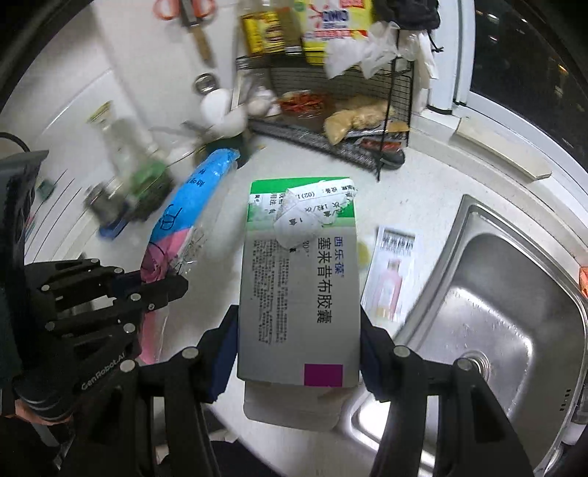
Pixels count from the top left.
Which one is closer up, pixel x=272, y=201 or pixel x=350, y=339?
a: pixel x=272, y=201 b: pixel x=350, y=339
b
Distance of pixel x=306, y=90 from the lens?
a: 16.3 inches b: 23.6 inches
a
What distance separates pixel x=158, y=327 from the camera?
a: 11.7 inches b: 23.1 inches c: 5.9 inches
c
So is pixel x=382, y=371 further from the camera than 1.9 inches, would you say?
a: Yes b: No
a
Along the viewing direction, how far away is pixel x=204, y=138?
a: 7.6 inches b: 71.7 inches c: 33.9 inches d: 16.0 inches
d
